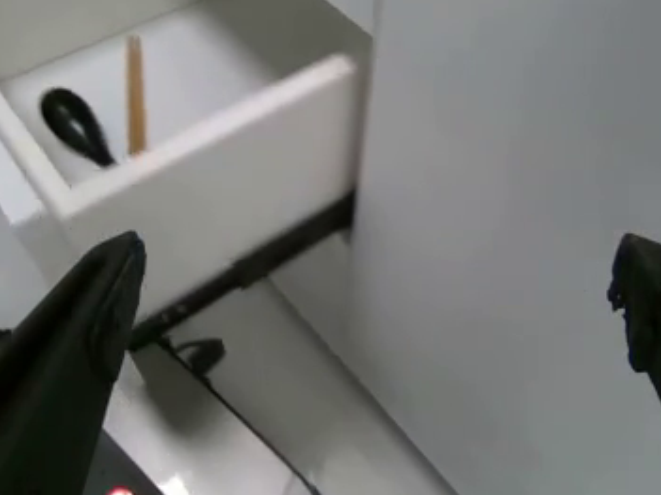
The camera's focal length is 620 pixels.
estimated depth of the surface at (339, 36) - 63 centimetres.
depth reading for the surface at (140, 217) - 38 centimetres.
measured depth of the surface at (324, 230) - 52 centimetres.
